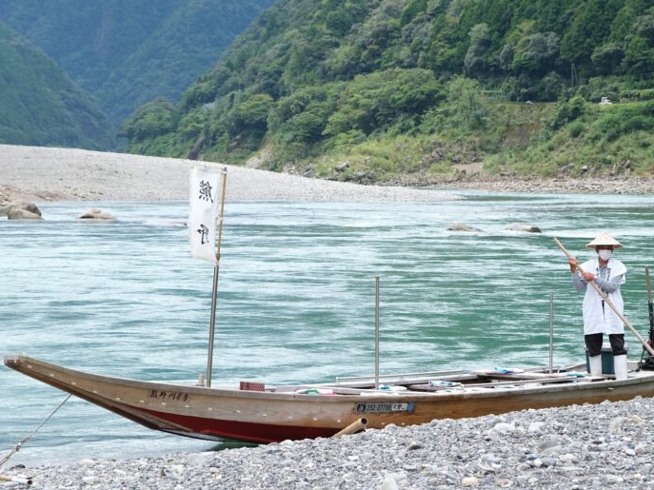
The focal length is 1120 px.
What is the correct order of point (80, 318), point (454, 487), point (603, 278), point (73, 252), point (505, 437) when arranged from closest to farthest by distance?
point (454, 487) → point (505, 437) → point (603, 278) → point (80, 318) → point (73, 252)

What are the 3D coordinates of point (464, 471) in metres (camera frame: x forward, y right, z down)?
(9.11, 1.12, 1.85)

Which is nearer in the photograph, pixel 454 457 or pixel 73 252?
pixel 454 457

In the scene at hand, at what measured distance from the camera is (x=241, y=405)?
1118 cm

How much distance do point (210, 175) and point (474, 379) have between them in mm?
4183

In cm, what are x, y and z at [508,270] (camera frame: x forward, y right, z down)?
(3128, 508, 72)

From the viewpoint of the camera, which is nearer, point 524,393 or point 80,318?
point 524,393

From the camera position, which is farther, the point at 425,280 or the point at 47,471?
the point at 425,280

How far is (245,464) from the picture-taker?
32.4ft

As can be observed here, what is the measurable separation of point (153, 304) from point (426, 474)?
16.0 metres

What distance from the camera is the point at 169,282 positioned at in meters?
28.8

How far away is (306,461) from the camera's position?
990 cm

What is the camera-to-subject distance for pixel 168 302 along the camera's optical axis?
24975 mm

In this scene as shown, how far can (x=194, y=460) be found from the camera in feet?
33.9

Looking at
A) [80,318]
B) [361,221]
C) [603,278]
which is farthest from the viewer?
[361,221]

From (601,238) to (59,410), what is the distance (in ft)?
23.5

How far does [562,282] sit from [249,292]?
26.4ft

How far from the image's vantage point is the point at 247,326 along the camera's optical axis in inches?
854

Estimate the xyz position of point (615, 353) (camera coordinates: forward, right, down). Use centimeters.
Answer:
(1316, 341, 128)

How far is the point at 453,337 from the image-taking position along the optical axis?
20.2 m

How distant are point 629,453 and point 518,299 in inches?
628

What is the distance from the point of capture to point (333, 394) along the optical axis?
37.6 ft

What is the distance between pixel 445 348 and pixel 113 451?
7.92 meters
